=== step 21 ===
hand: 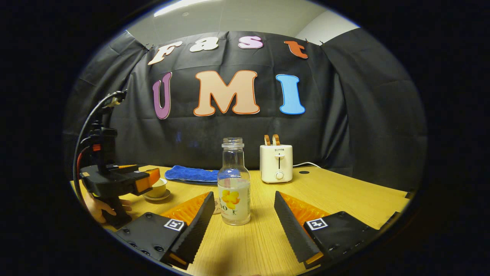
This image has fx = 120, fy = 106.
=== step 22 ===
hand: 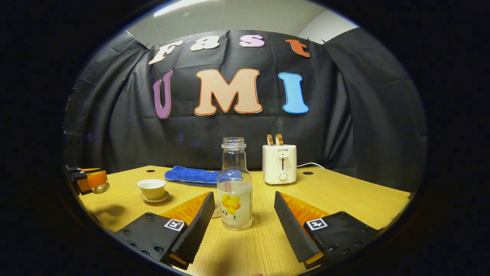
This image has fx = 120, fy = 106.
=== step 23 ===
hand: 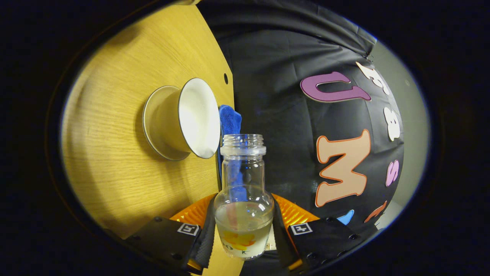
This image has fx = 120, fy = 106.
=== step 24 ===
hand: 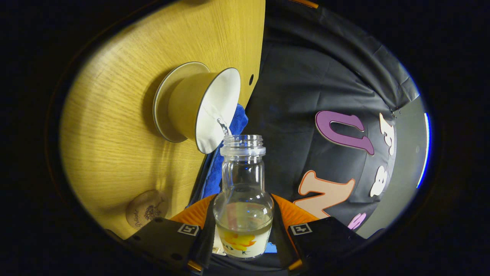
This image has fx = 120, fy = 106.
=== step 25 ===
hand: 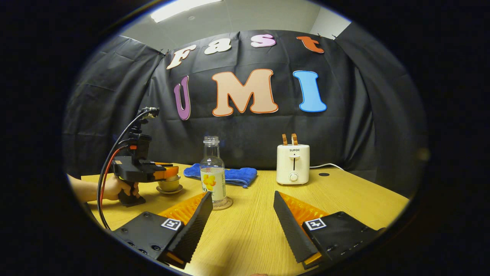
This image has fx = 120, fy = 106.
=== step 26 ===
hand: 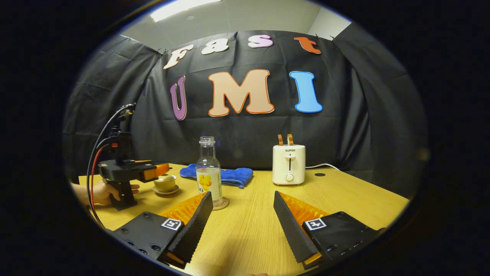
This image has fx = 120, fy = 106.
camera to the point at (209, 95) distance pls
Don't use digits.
Fifty-nine centimetres.
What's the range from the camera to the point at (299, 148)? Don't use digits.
Thirty-five centimetres.
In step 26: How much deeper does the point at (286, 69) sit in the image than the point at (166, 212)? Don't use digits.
Forty centimetres.
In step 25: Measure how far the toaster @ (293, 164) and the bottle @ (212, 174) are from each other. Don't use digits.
Twenty-six centimetres.
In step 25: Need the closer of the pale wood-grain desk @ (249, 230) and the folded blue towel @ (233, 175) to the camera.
The pale wood-grain desk.
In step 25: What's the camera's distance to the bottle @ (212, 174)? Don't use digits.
Twenty-five centimetres.
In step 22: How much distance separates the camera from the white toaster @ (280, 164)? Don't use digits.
Forty-three centimetres.
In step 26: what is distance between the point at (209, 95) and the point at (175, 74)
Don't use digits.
Forty-two centimetres.
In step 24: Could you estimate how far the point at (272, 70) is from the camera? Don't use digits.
Fifty centimetres.
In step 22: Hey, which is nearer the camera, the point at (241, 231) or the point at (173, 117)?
The point at (241, 231).
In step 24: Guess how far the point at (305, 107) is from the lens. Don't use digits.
Fifty centimetres.
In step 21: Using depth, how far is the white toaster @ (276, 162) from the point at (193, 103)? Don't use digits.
Sixty centimetres.
